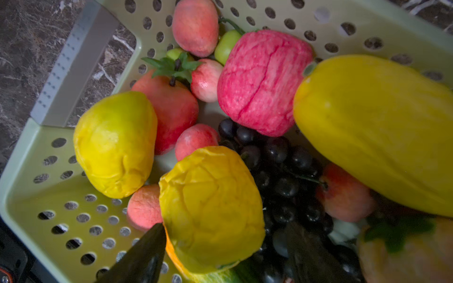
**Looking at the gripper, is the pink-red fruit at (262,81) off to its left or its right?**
Right!

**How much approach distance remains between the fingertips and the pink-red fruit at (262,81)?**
Roughly 3.7 cm ahead of the tips.

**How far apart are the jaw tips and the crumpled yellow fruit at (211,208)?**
2.4 cm.

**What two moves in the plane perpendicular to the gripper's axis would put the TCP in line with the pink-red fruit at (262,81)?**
Shift 2.3 cm to the right and 7.4 cm up.

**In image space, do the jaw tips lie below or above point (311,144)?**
In the photo, the jaw tips are below point (311,144).

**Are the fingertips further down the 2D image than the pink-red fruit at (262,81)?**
Yes.

